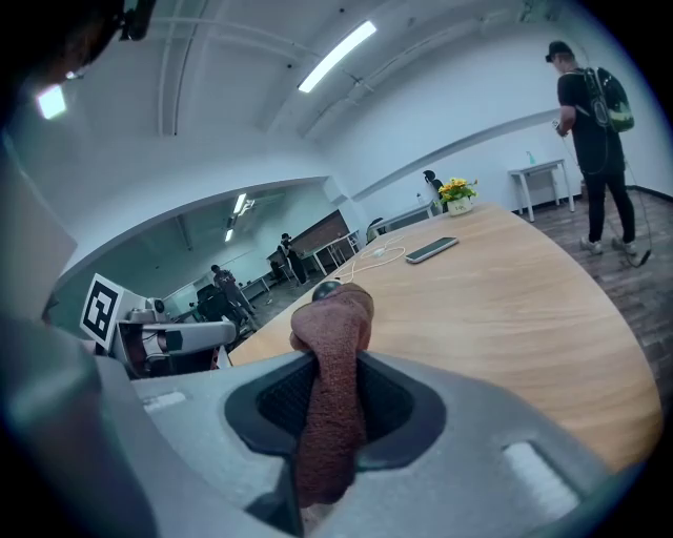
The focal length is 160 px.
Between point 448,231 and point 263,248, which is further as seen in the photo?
point 263,248

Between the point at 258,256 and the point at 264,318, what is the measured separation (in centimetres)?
334.2

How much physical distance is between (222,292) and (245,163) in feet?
6.81

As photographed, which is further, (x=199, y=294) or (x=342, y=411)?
(x=199, y=294)

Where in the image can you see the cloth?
[334,357]

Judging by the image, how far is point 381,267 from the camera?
538mm

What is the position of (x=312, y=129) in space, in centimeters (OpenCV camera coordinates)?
(-52.9, -290.8, 261.4)

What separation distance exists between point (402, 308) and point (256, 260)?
20.923ft

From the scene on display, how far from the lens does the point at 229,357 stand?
405 millimetres

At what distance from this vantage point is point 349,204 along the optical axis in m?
3.41

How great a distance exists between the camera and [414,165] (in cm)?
238.0

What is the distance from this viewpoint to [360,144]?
8.661 feet

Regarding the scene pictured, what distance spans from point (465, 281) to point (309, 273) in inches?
207.73

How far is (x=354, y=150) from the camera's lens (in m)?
2.76

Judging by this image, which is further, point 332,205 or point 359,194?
point 332,205

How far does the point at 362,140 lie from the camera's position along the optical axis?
256.7 centimetres

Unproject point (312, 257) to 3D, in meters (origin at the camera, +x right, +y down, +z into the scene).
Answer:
(-0.822, -0.416, 5.021)

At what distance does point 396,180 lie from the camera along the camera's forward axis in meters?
2.70
